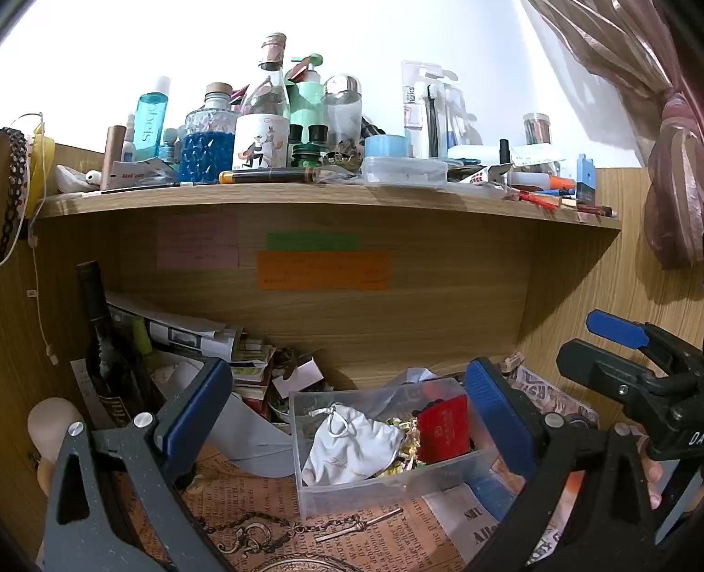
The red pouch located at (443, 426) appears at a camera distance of 292 millimetres.
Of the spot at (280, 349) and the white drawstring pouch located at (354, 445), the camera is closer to the white drawstring pouch located at (354, 445).
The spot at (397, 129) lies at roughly 412 millimetres from the camera.
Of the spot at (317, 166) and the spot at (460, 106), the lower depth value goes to the spot at (317, 166).
